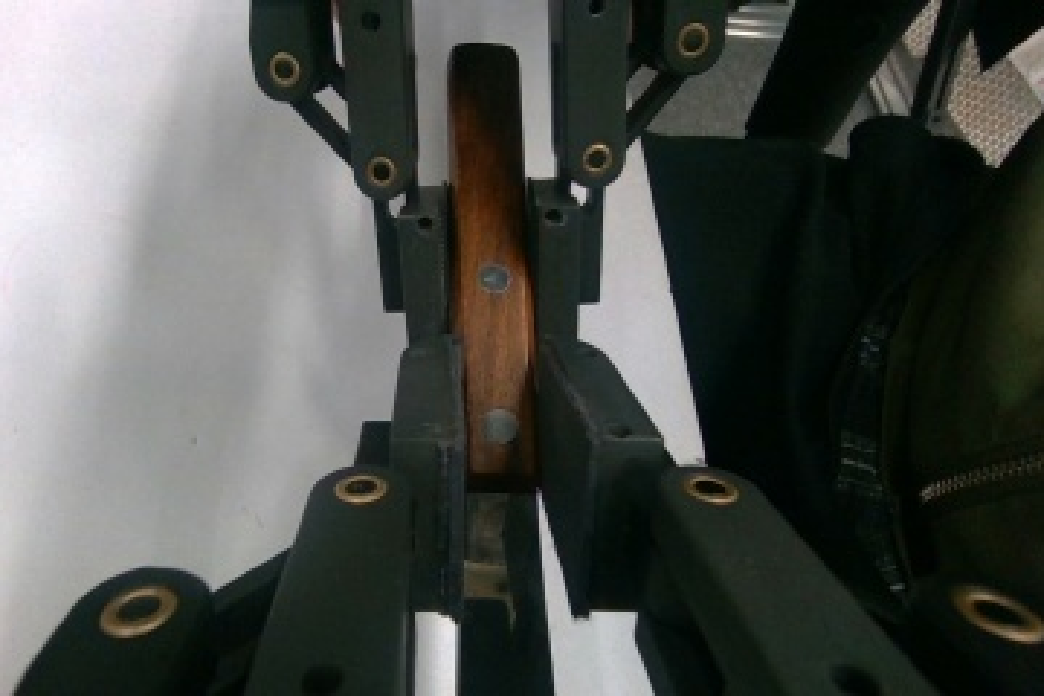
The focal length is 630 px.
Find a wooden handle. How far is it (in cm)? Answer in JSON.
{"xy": [494, 311], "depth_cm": 9.7}
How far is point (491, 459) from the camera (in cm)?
8.8
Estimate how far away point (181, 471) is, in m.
0.155
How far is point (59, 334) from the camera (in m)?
0.167
